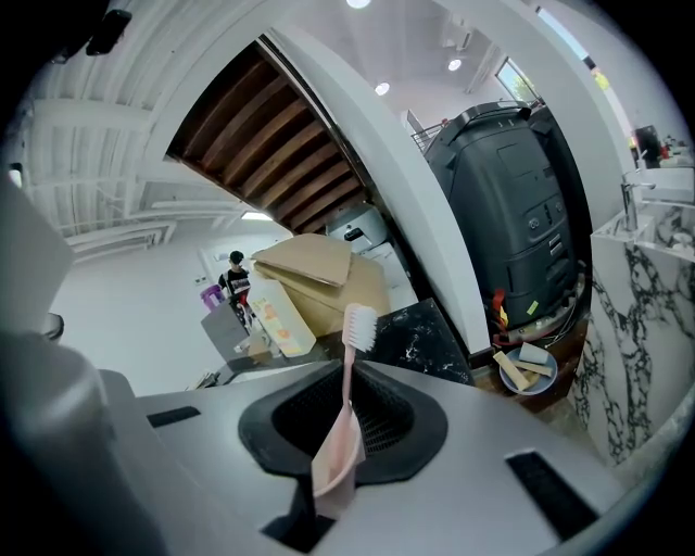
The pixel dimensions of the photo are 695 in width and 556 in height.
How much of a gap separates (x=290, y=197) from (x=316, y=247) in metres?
1.732

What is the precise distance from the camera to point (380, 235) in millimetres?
1304

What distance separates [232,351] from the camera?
878mm

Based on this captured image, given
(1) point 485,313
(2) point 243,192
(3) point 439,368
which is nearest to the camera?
(3) point 439,368

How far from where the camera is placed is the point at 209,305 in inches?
36.23

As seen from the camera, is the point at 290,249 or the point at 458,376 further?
the point at 290,249

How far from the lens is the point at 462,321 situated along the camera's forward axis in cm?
59.6

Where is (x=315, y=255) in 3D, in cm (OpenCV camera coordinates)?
(-10.8, -7.7, 52.1)

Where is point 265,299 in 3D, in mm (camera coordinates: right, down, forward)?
(-208, 49, 381)

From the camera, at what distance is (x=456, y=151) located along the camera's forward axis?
1.511 ft

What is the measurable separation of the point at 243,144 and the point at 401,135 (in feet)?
5.412

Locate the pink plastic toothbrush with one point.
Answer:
(346, 375)

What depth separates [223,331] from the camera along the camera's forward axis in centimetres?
84.3

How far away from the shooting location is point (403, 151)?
450mm

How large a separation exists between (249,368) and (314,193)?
6.436 ft

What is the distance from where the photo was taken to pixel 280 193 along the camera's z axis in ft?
5.685

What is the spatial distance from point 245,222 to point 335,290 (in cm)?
365.1

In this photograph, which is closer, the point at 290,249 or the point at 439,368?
the point at 439,368
